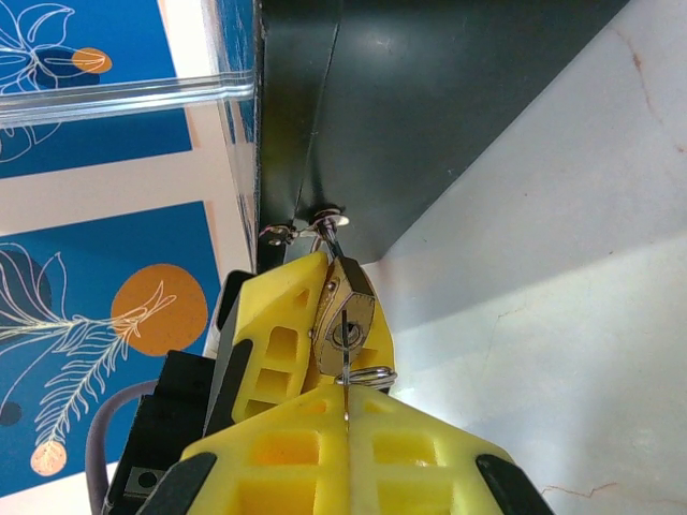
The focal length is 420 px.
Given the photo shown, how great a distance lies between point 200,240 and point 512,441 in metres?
0.696

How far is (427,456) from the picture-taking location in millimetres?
72

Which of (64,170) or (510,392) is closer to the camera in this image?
(510,392)

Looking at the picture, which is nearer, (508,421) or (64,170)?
(508,421)

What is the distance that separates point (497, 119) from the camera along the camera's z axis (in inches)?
5.31

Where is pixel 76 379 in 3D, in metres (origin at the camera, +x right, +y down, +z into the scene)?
(-0.434, 0.200, 0.686)

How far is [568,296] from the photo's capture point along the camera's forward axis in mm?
133

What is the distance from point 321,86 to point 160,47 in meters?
0.803

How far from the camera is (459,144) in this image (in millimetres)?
147

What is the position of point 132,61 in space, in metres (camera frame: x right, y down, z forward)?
(-0.385, -0.361, 0.770)

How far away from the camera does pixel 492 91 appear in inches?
4.61

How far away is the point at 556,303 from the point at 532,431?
6.1cm

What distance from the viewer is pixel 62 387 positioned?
2.227ft

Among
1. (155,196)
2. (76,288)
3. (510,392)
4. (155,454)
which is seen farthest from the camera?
(155,196)

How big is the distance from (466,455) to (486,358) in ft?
0.436

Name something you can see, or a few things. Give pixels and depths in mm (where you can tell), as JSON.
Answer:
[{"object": "key", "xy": [345, 370], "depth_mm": 127}, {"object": "padlock", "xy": [351, 320], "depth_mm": 122}, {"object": "small split ring", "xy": [367, 376]}]

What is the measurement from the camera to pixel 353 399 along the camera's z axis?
83 millimetres

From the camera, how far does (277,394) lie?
135 millimetres
